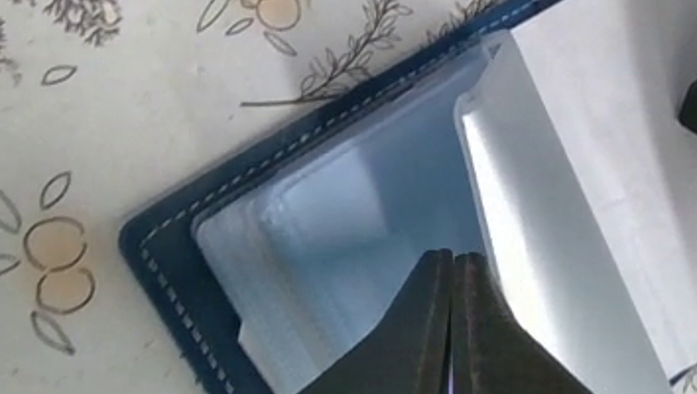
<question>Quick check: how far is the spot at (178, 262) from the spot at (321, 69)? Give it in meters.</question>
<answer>roughly 0.046 m</answer>
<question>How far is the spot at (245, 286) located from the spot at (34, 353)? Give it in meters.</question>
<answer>roughly 0.036 m</answer>
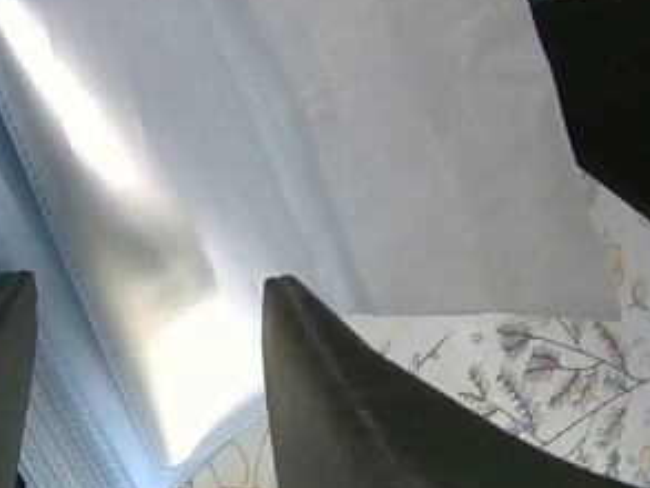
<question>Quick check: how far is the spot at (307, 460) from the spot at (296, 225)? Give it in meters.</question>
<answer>roughly 0.084 m</answer>
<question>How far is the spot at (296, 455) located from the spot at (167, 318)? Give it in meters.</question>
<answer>roughly 0.053 m</answer>
